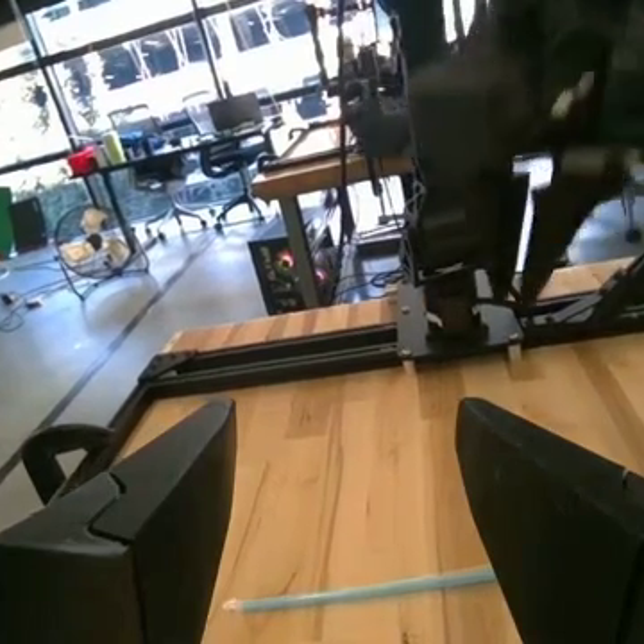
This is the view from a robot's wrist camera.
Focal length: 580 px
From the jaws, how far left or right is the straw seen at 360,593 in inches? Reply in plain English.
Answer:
1.2 inches right or so.
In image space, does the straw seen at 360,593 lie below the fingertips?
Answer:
Yes.
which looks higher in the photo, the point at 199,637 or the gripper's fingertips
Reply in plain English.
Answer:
The gripper's fingertips are higher in the photo.
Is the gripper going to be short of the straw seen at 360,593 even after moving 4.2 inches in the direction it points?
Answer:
yes
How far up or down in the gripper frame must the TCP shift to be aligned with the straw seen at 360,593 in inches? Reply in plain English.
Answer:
9.5 inches down in the wrist view.
